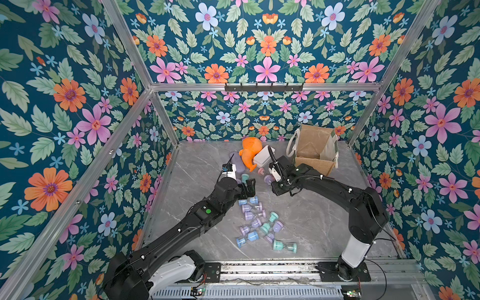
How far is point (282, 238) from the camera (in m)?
0.85
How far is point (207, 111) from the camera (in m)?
1.09
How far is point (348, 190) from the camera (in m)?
0.51
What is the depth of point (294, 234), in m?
0.85
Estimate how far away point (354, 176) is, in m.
1.06
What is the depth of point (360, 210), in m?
0.46
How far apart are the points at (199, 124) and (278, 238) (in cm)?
80.5
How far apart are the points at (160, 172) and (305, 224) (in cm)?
86.6
